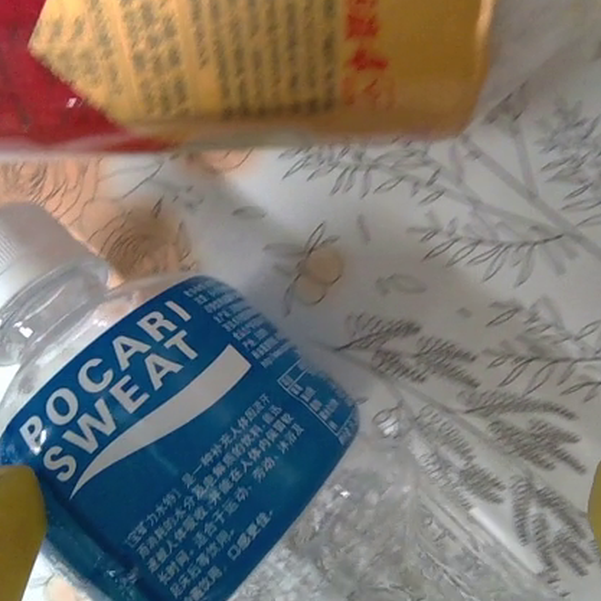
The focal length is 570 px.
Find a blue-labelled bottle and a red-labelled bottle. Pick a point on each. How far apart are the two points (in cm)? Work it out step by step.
Blue-labelled bottle: pixel (175, 434), depth ≈ 8.9 cm
Red-labelled bottle: pixel (206, 30), depth ≈ 9.3 cm
Difference in the image plane ≈ 6.6 cm
Depth difference = 9.3 - 8.9 = 0.4 cm
Total distance = √(difference in the image plane² + depth difference²) = √(6.6² + 0.4²) = 6.6 cm
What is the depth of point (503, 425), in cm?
14.4
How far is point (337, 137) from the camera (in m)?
0.11
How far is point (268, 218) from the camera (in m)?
0.15
